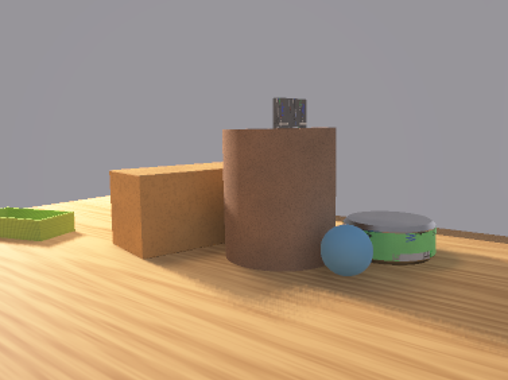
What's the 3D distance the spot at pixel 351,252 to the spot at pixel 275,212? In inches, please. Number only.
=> 2.8
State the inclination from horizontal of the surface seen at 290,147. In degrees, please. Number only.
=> 90
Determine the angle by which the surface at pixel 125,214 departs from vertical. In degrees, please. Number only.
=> 0
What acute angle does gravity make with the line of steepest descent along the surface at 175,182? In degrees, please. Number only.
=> 0
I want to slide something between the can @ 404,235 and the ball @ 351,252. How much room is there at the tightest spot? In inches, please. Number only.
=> 0.8
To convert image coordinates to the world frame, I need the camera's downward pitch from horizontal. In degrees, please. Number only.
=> 8
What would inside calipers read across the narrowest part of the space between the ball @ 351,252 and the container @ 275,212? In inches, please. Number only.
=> 0.3
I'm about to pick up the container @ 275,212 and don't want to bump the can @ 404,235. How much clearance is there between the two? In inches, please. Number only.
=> 0.4
